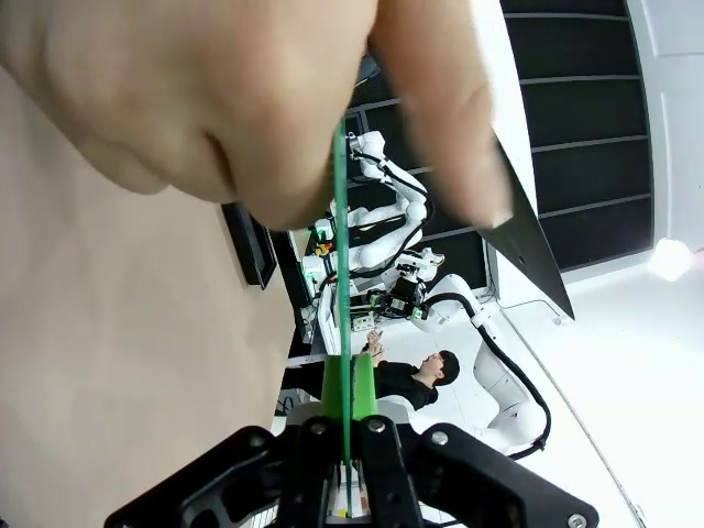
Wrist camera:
Between the spot at pixel column 510, row 22 and the spot at pixel column 623, row 167, the one that comes first in depth is the spot at pixel column 510, row 22.
Of the spot at pixel column 656, row 55 and the spot at pixel column 231, row 470, the one in front from the camera's view is the spot at pixel column 231, row 470.
Along the camera's viewing axis, the spot at pixel column 516, row 328 is 4.45 meters out.
The spot at pixel column 519, row 107 has a depth from the camera of 4.04 meters.
The spot at pixel column 635, row 427 lies at roughly 2.54 meters from the camera.
